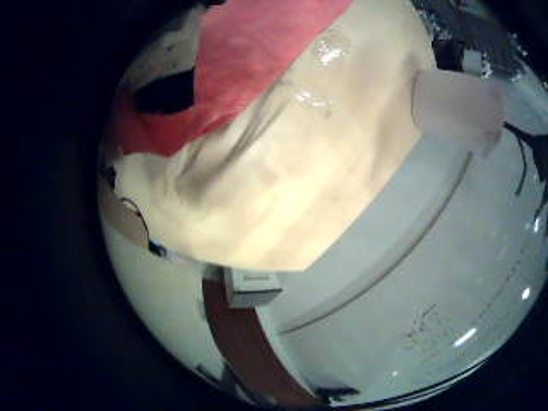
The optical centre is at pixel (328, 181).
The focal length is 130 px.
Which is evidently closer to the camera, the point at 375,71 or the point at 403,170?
the point at 375,71

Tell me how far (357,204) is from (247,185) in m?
0.248

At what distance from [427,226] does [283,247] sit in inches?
27.50

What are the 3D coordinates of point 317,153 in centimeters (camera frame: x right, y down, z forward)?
(-1.7, -4.1, 18.9)

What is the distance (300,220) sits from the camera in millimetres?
240

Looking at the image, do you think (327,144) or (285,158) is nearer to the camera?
(285,158)

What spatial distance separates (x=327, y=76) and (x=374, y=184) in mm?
253

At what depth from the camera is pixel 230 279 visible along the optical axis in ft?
2.109

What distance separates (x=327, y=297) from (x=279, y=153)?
975mm

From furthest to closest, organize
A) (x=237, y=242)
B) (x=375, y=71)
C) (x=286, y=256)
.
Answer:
(x=286, y=256) > (x=237, y=242) > (x=375, y=71)

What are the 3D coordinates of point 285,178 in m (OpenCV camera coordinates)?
(-0.064, -0.003, 0.182)

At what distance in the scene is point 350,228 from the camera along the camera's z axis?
2.602 feet

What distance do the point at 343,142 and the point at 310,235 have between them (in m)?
0.214

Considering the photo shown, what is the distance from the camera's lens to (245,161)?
0.141m

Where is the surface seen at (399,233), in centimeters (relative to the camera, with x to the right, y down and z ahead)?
(39.2, 29.2, 62.4)

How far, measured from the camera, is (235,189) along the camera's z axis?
0.487 ft

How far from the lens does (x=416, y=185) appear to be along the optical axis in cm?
65.6

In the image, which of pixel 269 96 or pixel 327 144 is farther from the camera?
pixel 327 144

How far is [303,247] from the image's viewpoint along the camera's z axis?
294 millimetres

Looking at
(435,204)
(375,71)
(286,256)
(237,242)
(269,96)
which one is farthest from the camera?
(435,204)

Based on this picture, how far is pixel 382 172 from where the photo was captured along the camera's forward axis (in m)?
0.307

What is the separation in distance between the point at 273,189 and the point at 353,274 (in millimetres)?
779

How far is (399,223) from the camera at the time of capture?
2.114 feet
